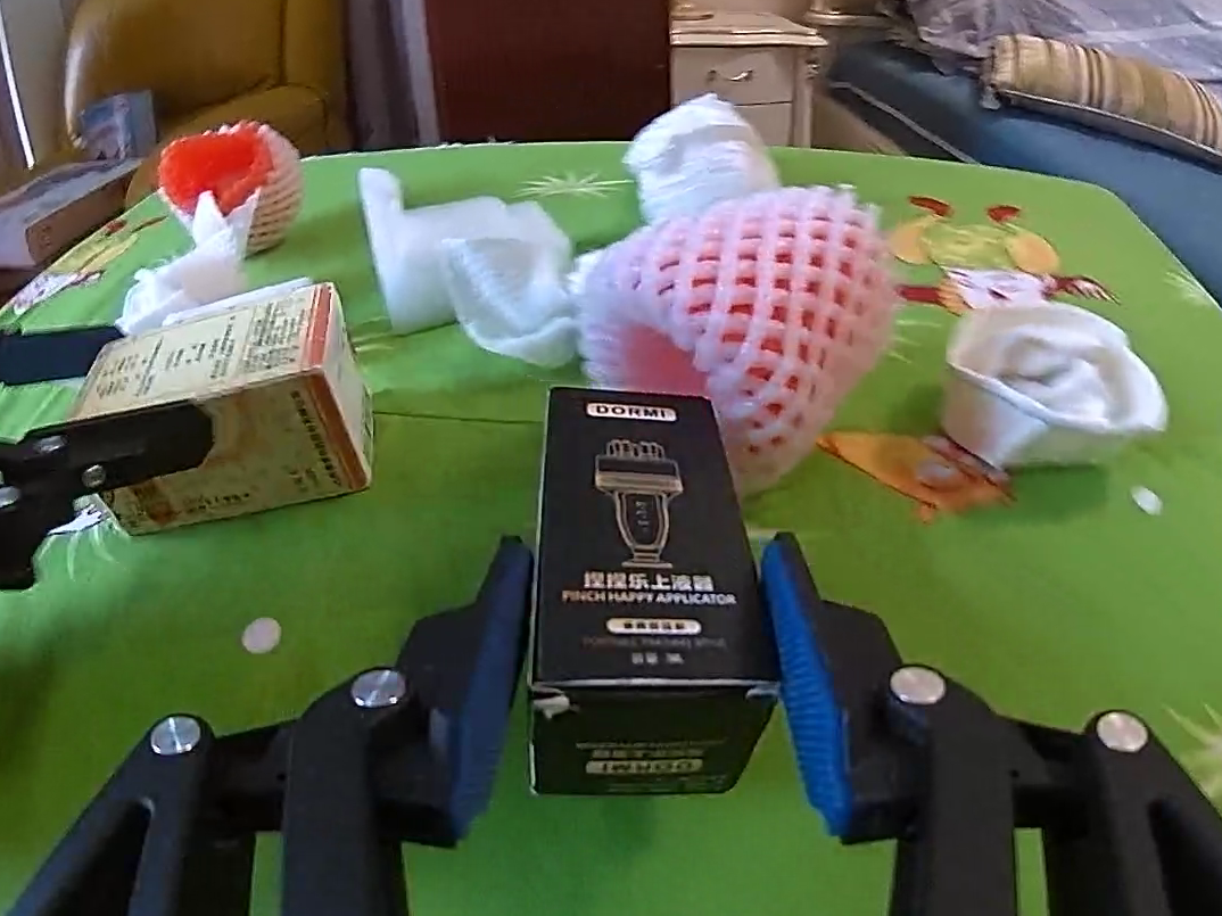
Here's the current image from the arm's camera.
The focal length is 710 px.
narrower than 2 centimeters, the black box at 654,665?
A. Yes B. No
B

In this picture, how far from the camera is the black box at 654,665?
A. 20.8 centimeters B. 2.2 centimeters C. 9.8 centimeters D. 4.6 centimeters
C

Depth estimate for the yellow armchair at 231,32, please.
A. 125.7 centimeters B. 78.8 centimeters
A

